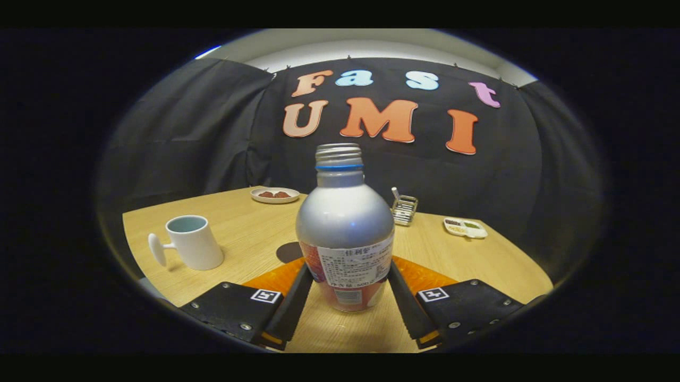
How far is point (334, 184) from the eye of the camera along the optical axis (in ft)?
0.330

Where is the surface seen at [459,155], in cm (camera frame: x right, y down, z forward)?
(56.0, -23.9, 69.9)

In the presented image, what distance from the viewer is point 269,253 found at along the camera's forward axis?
304 millimetres

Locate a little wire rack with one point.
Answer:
(405, 209)

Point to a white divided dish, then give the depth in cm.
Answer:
(465, 227), 49.1 cm

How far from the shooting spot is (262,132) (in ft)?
3.276

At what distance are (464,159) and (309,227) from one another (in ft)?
2.908

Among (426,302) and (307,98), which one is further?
(307,98)

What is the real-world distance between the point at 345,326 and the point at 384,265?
12.8 cm

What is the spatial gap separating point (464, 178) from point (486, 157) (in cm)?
19.4

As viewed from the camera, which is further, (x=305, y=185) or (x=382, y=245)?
(x=305, y=185)

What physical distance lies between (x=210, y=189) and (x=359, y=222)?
111.4cm

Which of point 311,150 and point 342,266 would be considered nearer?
point 342,266

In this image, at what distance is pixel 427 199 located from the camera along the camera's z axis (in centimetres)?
80.1

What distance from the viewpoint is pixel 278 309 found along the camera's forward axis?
6.6 cm

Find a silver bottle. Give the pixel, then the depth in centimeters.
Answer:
[345, 223], 9.2 centimeters

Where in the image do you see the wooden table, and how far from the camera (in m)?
(249, 233), 0.369 m

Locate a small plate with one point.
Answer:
(274, 194)

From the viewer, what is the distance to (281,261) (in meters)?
0.286

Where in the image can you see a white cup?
(192, 243)

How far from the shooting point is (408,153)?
2.560ft

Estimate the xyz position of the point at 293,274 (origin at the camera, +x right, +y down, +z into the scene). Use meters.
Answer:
(-0.039, 0.065, 0.114)

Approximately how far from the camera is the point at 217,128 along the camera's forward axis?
75.1 centimetres
